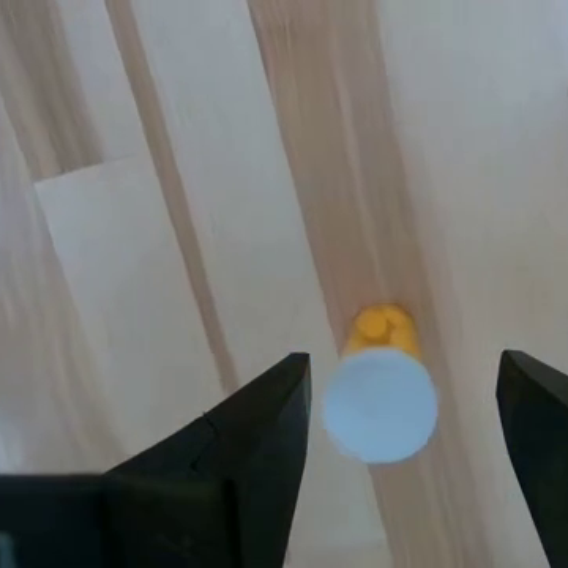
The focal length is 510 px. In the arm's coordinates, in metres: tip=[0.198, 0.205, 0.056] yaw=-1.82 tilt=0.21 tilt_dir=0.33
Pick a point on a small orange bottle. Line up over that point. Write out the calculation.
Small orange bottle: at (381, 399)
Spot straight below the gripper: (409, 364)
Offset right in the picture ~ -0.006 m
Offset up in the picture ~ -0.009 m
Picture right, in the arm's axes = (cos(yaw), sin(yaw)) = (cos(-1.82), sin(-1.82)) = (-0.247, -0.969)
Picture up, in the arm's axes = (-sin(yaw), cos(yaw)) = (0.969, -0.247)
Move = offset right * picture right + offset up * picture up = -0.006 * (-0.247, -0.969) + (-0.009) * (0.969, -0.247) = (-0.007, 0.008) m
Target = tip + move = (0.198, 0.205) + (-0.007, 0.008) = (0.191, 0.213) m
Length of the move = sqrt((-0.007)**2 + 0.008**2) = 0.011 m
Lined up to begin with (within 0.02 m)? 0.011 < 0.02, so yes
